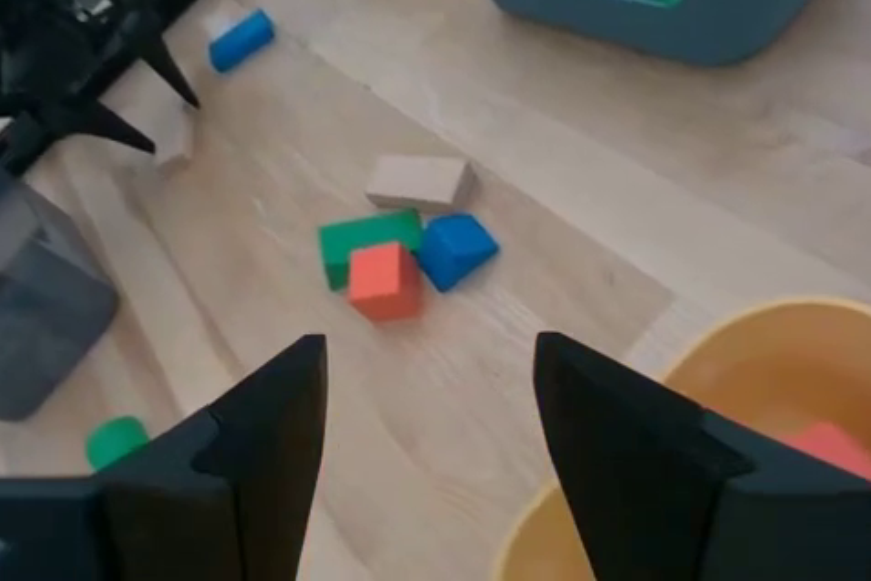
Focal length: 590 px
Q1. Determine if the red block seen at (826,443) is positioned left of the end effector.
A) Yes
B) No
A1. B)

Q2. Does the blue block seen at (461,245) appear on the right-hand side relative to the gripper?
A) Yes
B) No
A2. A)

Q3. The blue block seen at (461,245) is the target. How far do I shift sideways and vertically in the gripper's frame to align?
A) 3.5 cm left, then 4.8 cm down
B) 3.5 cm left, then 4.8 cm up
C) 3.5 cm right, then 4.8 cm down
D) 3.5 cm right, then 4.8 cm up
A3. C)

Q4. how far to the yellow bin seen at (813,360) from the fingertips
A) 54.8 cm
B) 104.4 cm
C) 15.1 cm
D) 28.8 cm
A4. C)

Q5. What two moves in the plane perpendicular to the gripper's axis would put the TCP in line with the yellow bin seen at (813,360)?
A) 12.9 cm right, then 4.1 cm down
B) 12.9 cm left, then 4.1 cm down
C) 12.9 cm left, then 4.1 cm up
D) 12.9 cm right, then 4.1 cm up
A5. A)

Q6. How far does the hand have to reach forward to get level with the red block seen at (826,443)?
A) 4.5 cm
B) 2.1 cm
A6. A)

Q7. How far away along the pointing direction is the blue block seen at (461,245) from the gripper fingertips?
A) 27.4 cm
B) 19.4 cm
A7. B)

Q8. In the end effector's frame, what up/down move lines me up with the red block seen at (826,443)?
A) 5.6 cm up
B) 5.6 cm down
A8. B)

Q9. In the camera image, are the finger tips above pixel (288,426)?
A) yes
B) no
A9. A)

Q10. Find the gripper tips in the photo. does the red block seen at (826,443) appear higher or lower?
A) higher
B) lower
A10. B)

